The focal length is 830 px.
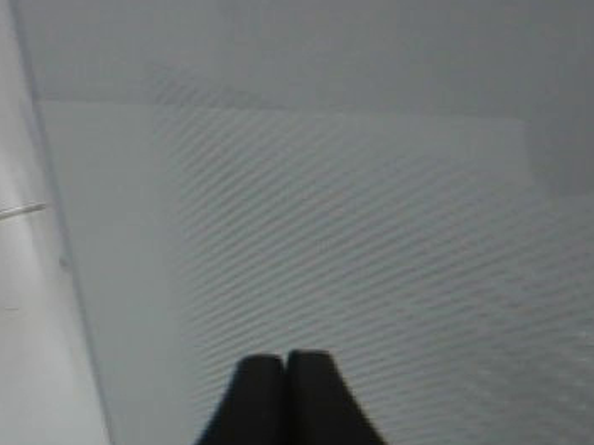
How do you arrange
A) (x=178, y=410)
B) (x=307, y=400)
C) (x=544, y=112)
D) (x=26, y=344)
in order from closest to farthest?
(x=307, y=400) < (x=544, y=112) < (x=178, y=410) < (x=26, y=344)

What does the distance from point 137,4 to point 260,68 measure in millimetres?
32

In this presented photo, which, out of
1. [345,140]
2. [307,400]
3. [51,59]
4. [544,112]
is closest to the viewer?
[307,400]

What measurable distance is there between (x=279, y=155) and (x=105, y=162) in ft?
0.196

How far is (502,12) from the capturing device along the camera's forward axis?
0.125 m

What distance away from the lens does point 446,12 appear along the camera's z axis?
13.1 cm

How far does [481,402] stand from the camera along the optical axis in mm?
167

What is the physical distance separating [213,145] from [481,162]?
0.207 ft

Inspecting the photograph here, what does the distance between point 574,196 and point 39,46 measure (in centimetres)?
12.9

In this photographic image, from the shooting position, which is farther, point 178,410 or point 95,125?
point 178,410

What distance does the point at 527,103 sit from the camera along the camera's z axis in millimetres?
130

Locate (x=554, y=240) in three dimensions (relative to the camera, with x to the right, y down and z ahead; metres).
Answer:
(0.043, 0.003, 0.139)

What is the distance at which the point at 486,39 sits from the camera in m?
0.129

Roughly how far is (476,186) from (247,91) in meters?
0.050

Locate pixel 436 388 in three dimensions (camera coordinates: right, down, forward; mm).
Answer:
(29, 35, 174)

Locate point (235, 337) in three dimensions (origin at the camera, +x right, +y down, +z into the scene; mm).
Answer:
(-16, 30, 213)

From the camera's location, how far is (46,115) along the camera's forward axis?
8.38 inches

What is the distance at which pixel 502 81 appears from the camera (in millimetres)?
131

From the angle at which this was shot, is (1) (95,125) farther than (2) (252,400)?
Yes

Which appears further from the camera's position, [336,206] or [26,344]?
[26,344]

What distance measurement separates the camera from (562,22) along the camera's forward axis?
121 mm

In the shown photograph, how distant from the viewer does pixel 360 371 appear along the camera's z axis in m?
0.187

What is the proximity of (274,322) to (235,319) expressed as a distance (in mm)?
15
